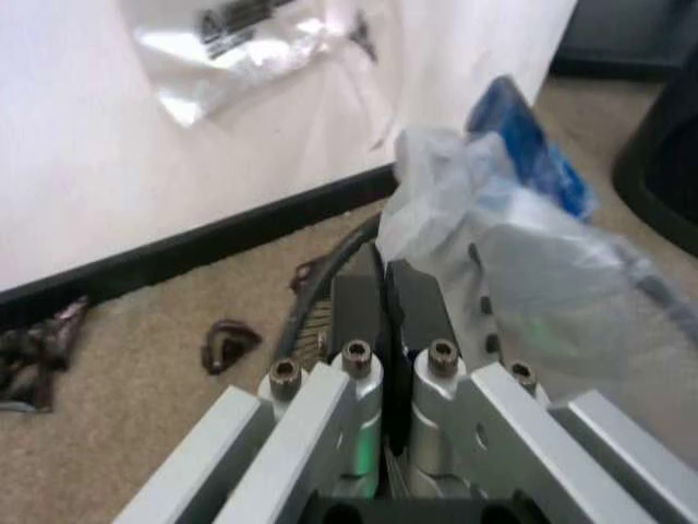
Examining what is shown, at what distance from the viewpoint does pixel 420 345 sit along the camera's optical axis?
9.2 cm

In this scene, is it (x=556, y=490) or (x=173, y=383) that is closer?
(x=556, y=490)

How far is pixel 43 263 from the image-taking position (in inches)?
14.89

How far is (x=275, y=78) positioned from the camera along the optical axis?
0.377 m

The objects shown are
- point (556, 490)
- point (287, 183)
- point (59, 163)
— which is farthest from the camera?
point (287, 183)

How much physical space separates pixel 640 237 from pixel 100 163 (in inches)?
31.35

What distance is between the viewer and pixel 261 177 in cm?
45.2

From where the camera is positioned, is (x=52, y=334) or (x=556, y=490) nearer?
(x=556, y=490)

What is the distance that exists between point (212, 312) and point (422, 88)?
0.365m

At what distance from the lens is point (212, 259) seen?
1.586 feet

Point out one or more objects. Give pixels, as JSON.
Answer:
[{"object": "bag", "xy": [512, 263]}]

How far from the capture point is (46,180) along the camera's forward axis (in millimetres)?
332

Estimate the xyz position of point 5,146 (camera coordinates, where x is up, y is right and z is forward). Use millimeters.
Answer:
(78, -298, 302)

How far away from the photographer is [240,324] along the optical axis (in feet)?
1.471

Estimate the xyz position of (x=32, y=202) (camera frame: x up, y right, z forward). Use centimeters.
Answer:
(4.6, -30.7, 33.7)

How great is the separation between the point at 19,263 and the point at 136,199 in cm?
12.7

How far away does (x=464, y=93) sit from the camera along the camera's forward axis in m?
0.540

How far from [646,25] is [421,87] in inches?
33.55
